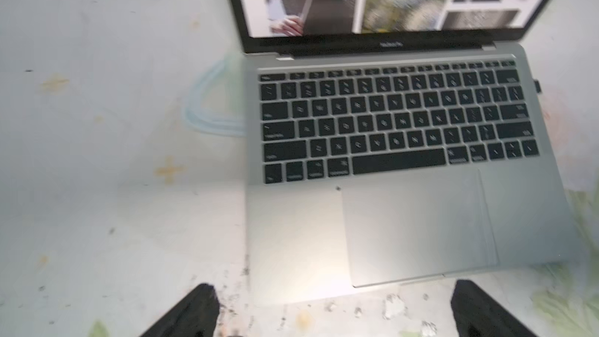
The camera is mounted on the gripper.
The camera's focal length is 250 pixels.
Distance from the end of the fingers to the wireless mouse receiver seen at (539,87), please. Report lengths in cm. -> Estimated at 31.6 cm.
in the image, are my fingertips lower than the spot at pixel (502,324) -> No.
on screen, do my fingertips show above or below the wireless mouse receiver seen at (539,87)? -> The fingertips appear below the wireless mouse receiver seen at (539,87) in the shot.
